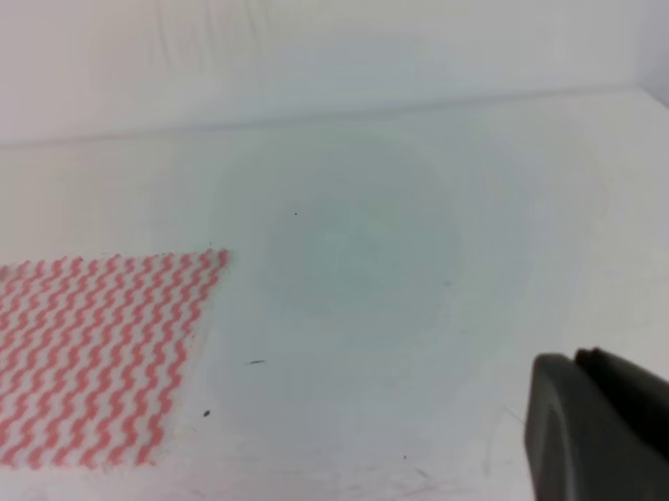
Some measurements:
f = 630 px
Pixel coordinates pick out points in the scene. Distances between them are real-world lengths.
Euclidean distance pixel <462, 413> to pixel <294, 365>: 10.3cm
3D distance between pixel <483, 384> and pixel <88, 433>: 21.7cm
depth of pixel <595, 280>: 42.6cm
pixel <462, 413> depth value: 33.5cm
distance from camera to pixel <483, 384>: 35.2cm
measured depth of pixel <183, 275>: 48.1cm
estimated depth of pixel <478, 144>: 63.3cm
